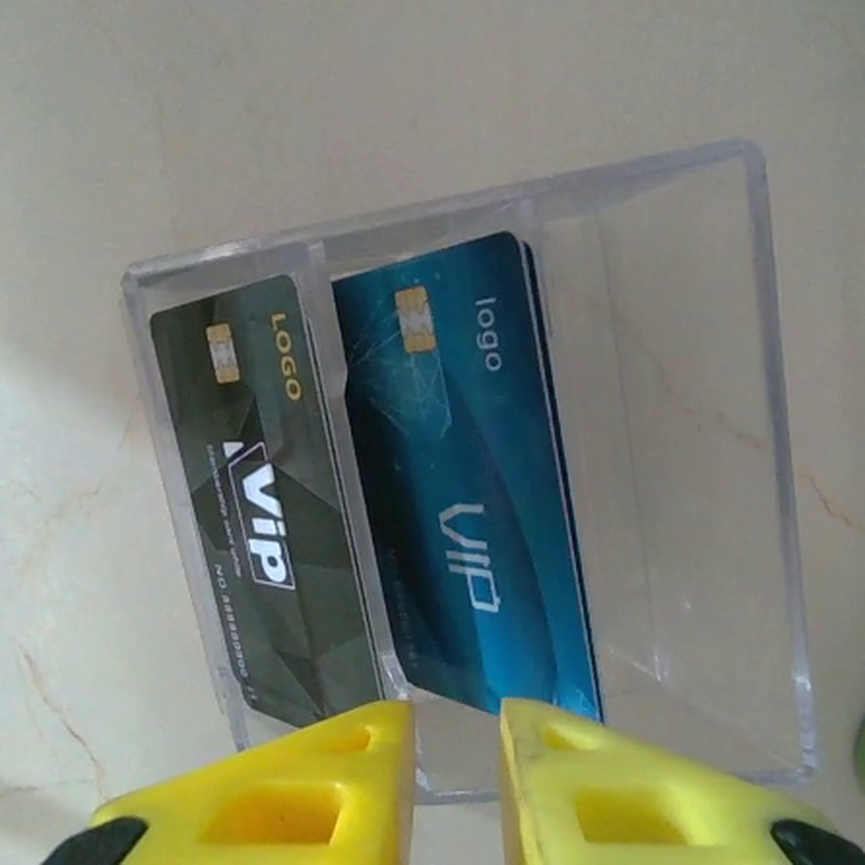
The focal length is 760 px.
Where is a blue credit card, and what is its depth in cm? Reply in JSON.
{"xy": [445, 348], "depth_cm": 12.8}
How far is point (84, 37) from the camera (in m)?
0.159
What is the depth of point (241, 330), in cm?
13.8
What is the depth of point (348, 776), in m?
0.071
